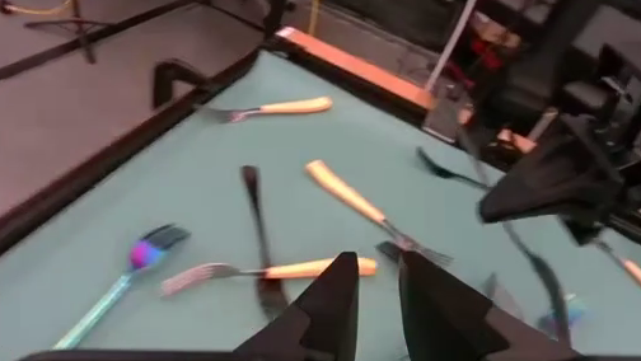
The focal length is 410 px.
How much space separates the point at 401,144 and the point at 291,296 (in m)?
0.316

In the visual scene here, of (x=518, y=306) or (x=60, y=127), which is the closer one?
(x=518, y=306)

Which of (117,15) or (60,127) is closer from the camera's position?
(60,127)

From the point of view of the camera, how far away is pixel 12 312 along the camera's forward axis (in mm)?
300

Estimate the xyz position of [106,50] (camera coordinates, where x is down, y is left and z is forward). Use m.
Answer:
(-0.634, 1.042, 2.063)

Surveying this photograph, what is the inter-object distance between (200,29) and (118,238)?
2367mm

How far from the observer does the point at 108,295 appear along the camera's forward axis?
327 millimetres

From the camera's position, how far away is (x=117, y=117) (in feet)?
5.747

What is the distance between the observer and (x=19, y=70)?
1.793 metres

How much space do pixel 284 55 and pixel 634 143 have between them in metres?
0.534

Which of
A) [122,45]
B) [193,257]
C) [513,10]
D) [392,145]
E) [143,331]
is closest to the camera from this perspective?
[143,331]

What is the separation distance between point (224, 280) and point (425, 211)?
0.874 ft

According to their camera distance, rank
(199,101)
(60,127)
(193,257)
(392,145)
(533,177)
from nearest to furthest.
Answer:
(533,177) < (193,257) < (199,101) < (392,145) < (60,127)

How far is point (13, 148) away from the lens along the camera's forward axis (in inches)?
58.99

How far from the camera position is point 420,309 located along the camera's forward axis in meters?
0.083

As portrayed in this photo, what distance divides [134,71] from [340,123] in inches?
68.08

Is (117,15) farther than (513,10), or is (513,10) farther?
(117,15)

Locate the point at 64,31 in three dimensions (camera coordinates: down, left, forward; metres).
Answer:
(-0.728, 1.249, 2.075)

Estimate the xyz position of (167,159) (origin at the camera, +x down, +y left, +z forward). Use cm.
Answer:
(-2.3, 16.6, 45.5)

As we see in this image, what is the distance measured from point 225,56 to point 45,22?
0.859m

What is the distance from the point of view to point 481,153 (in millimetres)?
618

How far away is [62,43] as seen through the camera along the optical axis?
6.551 ft

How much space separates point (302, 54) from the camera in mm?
682
